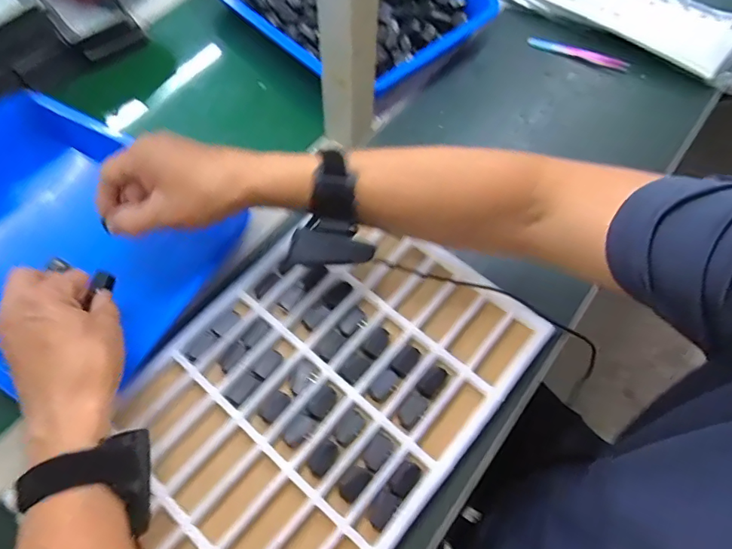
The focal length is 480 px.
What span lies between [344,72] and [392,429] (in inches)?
13.65

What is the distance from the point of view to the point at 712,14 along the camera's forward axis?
669 millimetres

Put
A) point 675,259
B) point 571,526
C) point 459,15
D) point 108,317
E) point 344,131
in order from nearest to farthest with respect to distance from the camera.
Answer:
point 675,259
point 571,526
point 108,317
point 344,131
point 459,15

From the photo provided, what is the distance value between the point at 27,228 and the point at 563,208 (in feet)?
1.847

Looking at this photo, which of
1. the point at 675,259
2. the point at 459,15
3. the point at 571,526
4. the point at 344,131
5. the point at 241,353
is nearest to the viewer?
the point at 675,259

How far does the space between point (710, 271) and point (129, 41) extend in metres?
0.689

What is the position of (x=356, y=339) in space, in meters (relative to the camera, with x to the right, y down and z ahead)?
(-0.010, 0.060, 0.441)

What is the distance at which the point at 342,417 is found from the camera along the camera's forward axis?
0.410 meters

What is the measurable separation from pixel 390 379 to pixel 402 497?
9.4 cm

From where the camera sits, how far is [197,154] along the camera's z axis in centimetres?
37.0

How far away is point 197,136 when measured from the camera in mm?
632

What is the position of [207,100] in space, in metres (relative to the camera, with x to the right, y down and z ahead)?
(-0.210, -0.229, 0.619)

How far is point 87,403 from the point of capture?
0.293 meters

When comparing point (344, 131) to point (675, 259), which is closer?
point (675, 259)

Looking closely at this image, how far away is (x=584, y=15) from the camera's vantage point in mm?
673

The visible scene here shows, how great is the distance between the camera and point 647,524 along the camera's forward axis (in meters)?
0.255

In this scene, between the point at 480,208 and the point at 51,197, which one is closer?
the point at 480,208

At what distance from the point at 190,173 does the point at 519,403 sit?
356 millimetres

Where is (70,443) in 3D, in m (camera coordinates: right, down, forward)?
(-0.180, 0.103, 0.280)

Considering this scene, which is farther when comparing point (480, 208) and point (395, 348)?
point (395, 348)

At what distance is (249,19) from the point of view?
24.54 inches

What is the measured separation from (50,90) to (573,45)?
27.52 inches

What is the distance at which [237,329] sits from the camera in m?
0.444
